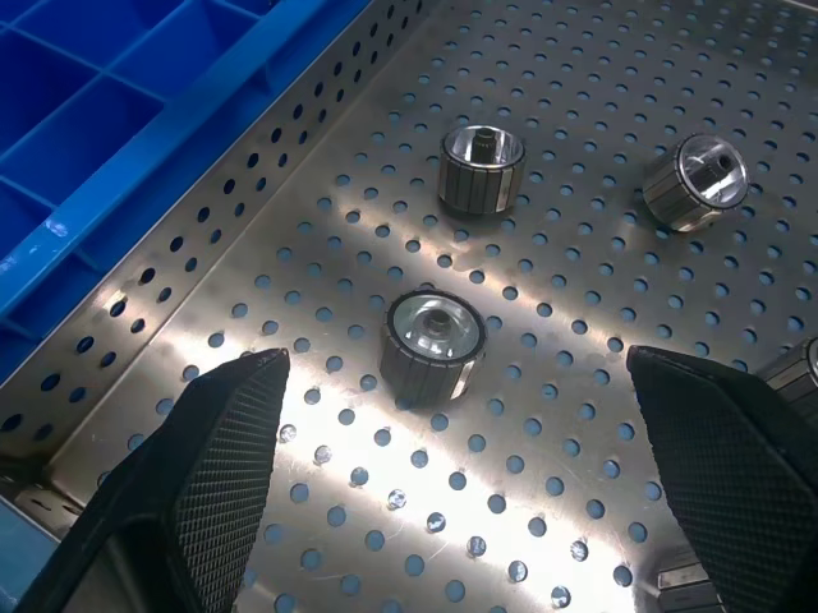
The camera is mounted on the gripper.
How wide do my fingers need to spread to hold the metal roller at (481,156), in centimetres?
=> 3.8
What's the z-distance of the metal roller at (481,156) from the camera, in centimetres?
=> 23.1
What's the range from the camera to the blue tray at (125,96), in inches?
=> 8.6
